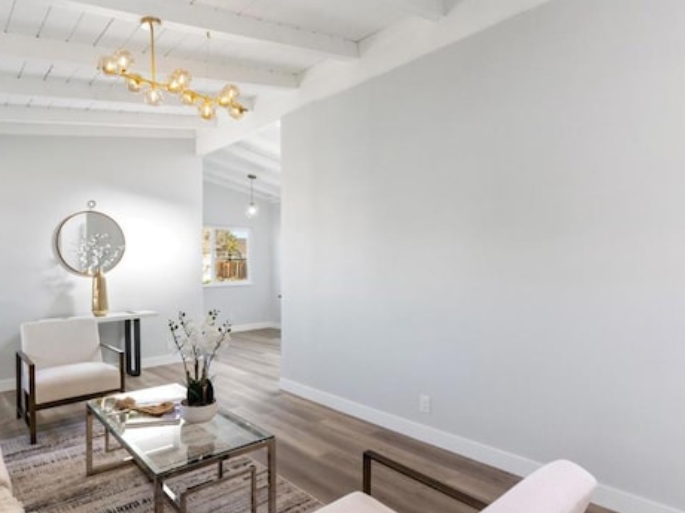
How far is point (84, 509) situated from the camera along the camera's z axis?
2349 millimetres

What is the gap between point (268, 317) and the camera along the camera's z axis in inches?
356

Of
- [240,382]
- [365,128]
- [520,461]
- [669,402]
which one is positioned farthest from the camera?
[240,382]

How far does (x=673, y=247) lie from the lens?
242 centimetres

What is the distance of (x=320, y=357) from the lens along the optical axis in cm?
428

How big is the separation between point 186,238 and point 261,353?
6.25 ft

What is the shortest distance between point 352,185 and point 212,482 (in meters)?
2.59

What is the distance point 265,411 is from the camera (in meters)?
4.03

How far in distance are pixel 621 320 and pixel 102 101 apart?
4228 millimetres

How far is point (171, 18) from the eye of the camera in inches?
109

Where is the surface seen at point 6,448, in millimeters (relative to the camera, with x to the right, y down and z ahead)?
(-2383, 1364, 3070)

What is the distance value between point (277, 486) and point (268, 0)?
300 centimetres

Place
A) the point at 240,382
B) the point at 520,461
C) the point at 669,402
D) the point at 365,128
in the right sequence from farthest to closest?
the point at 240,382
the point at 365,128
the point at 520,461
the point at 669,402

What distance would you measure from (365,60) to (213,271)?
5518 millimetres

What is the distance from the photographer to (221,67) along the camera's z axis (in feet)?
12.6

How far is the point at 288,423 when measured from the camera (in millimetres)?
3760

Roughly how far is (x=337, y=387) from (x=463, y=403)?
4.07 ft

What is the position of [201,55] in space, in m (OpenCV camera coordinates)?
(-1.14, -1.61, 3.69)

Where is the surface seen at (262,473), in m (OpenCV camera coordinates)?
(-0.50, 1.35, 2.87)

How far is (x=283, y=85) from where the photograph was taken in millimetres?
4314

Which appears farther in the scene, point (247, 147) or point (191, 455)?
point (247, 147)

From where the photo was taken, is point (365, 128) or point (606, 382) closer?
point (606, 382)

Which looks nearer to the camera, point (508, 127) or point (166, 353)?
point (508, 127)
